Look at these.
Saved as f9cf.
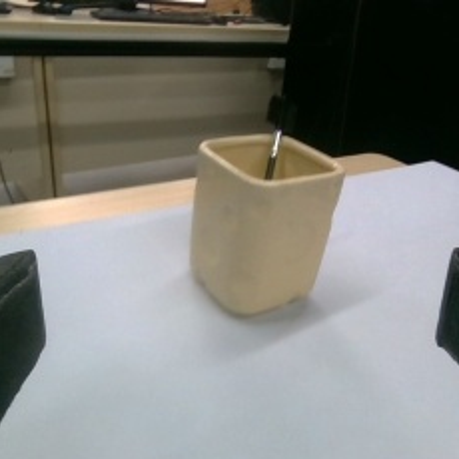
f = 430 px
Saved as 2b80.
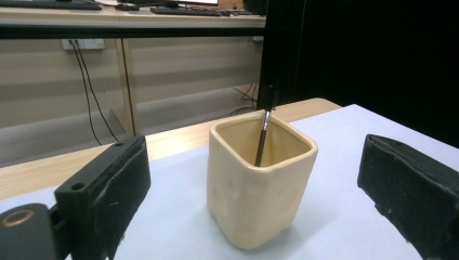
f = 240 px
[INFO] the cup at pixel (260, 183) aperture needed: 0.10m
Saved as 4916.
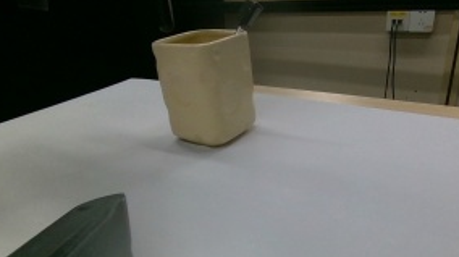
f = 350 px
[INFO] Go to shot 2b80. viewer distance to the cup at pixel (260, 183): 0.18m
